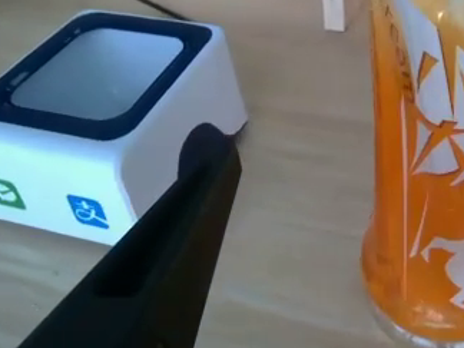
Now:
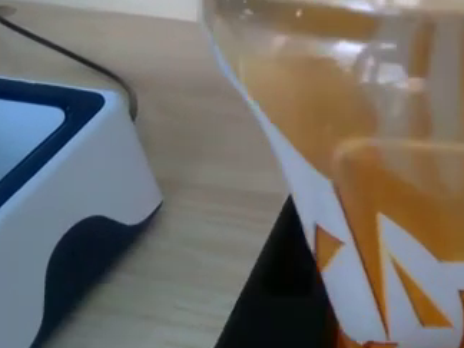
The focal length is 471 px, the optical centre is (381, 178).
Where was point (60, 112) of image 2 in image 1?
[179, 41]
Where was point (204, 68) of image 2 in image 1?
[264, 15]
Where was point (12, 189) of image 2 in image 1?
[158, 95]
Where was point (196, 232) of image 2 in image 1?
[276, 145]
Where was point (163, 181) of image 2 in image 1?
[247, 105]
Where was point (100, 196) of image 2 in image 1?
[210, 109]
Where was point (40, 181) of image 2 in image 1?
[176, 90]
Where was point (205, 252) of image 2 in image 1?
[285, 159]
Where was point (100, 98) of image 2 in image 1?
[208, 30]
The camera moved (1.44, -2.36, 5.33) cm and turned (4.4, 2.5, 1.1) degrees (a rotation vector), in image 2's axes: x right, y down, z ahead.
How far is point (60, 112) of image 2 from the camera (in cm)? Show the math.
Same point in image 1: (179, 41)
Lens distortion: small
Without the rotation = (179, 41) rotated by (-4.4, -2.5, -1.1) degrees = (156, 81)
Disparity in x = 156 - 60 = 96 px
Pixels from centre = 156 - 381 = -225 px
Depth = (focal length * move right - pixels from centre * move ahead) / disparity = (471 * 1.44 - (-225) * 5.33) / 96 = (678.24 - (-1199.25)) / 96 = 1877.49 / 96 = 19.6 cm
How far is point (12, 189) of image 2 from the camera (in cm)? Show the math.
Same point in image 1: (158, 95)
Lens distortion: small
Without the rotation = (158, 95) rotated by (-4.4, -2.5, -1.1) degrees = (134, 135)
Disparity in x = 134 - 12 = 122 px
Pixels from centre = 134 - 381 = -247 px
Depth = (focal length * move right - pixels from centre * move ahead) / disparity = (471 * 1.44 - (-247) * 5.33) / 122 = (678.24 - (-1316.51)) / 122 = 1994.75 / 122 = 16.4 cm
